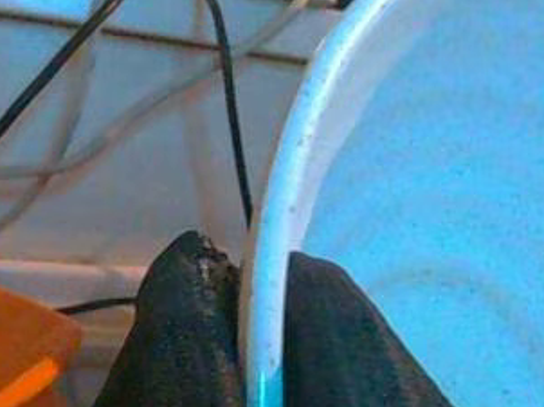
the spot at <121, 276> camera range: 52.5 centimetres
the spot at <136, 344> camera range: 6.9 centimetres
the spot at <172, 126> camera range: 51.9 centimetres
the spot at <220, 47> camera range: 43.3 centimetres
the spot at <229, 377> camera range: 6.6 centimetres
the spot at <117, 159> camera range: 51.0 centimetres
